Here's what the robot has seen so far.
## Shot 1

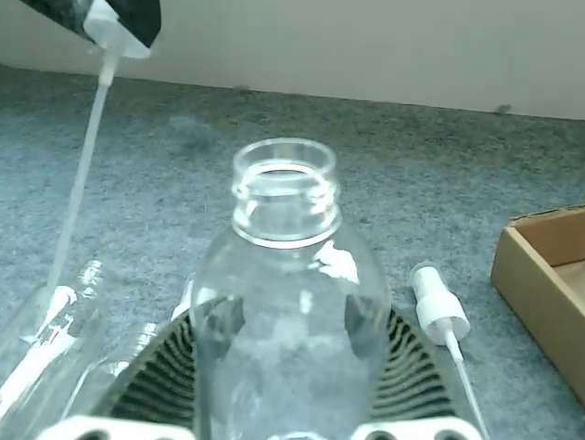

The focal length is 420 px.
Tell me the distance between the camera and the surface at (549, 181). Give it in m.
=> The camera is 0.307 m from the surface at (549, 181).
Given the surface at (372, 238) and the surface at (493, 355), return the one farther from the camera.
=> The surface at (372, 238) is further away.
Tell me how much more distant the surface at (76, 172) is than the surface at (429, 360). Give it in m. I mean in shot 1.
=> 0.276 m farther.
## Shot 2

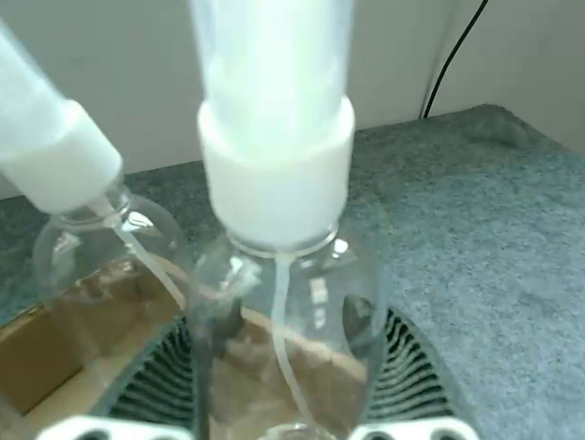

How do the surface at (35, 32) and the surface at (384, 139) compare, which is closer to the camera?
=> The surface at (35, 32) is the nearer one.
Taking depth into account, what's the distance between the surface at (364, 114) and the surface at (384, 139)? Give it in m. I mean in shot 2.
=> It comes to 0.030 m.
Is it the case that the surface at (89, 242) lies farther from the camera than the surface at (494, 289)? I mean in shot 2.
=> Nope.
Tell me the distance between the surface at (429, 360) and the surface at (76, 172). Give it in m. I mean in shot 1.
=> ~0.358 m
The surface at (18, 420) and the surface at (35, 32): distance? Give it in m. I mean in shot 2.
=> The distance is about 0.204 m.
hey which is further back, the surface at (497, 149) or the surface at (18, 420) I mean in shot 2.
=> The surface at (497, 149) lies farther out.
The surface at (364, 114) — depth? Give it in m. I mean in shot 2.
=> Around 0.365 m.
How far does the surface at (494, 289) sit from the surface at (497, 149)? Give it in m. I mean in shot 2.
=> Best guess: 0.164 m.
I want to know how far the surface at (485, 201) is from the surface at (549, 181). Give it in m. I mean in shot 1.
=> Approximately 0.057 m.
